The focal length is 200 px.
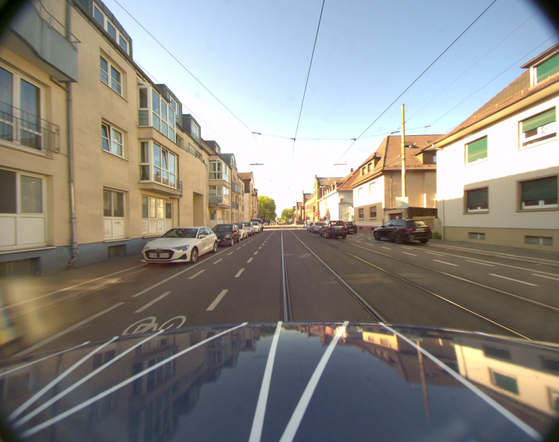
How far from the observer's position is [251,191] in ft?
148

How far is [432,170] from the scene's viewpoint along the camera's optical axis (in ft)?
68.8

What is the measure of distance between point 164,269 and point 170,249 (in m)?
1.03

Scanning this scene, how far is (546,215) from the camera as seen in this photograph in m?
8.36

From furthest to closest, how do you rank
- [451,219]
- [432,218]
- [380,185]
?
[380,185] > [432,218] > [451,219]

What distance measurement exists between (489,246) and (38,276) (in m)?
19.1

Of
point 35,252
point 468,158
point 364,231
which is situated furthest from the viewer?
point 364,231

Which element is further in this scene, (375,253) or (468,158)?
(468,158)

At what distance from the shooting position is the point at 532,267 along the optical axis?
6949 mm

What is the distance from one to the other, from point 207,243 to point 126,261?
11.6ft

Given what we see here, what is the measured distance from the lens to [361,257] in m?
8.81

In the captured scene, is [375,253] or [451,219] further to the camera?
[451,219]

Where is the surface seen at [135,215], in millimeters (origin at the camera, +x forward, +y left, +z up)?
(9466, 6970, 372)

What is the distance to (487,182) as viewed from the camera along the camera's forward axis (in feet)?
35.2

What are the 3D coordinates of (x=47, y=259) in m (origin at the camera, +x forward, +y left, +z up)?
(5.87, 6.98, -1.07)

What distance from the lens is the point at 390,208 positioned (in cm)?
2156

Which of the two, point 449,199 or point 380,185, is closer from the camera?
point 449,199

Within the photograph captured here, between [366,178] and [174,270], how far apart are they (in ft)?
80.3

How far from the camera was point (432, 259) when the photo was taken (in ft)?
27.7

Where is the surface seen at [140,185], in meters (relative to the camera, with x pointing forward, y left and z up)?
(9.53, 6.79, 1.81)

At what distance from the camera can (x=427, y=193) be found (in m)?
21.2

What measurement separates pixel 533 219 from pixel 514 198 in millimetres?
1239

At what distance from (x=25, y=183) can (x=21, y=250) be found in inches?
74.2
